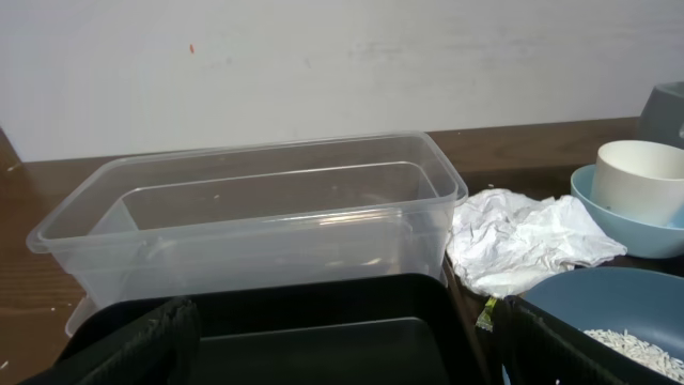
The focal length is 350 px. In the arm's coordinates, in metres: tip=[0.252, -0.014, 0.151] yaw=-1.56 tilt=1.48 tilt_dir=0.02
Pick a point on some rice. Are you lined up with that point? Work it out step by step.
Rice: at (623, 342)
Where the gripper would land if lowered vertically: below the image
Offset right in the image ~ 0.194 m
Offset up in the image ~ 0.091 m
Image right, in the arm's axes = (cos(yaw), sin(yaw)) = (cos(-1.56), sin(-1.56)) = (0.011, -1.000)
Image up, in the arm's axes = (-sin(yaw), cos(yaw)) = (1.000, 0.011)
Move = offset right * image right + offset up * image up = 0.194 * (0.011, -1.000) + 0.091 * (1.000, 0.011) = (0.093, -0.193) m
Target = tip + move = (0.252, -0.014) + (0.093, -0.193) = (0.345, -0.207) m
Distance to move = sqrt(0.093**2 + (-0.193)**2) = 0.214 m
Lined up (within 0.02 m)? 0.214 >= 0.02, so no
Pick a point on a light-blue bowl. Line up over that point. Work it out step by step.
Light-blue bowl: at (652, 241)
Where the gripper would land if lowered vertically: below the image
Offset right in the image ~ 0.262 m
Offset up in the image ~ 0.170 m
Image right, in the arm's axes = (cos(yaw), sin(yaw)) = (cos(-1.56), sin(-1.56)) = (0.011, -1.000)
Image up, in the arm's axes = (-sin(yaw), cos(yaw)) = (1.000, 0.011)
Move = offset right * image right + offset up * image up = 0.262 * (0.011, -1.000) + 0.170 * (1.000, 0.011) = (0.173, -0.260) m
Target = tip + move = (0.252, -0.014) + (0.173, -0.260) = (0.425, -0.274) m
Distance to move = sqrt(0.173**2 + (-0.260)**2) = 0.312 m
Already lined up (within 0.02 m)? 0.312 >= 0.02, so no
